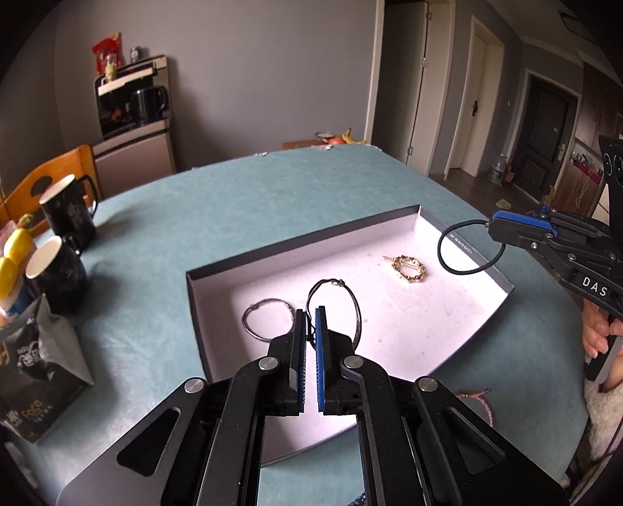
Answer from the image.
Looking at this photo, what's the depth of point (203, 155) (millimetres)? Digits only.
1195
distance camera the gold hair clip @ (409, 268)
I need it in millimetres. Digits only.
262
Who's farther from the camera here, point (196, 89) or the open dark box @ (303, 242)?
point (196, 89)
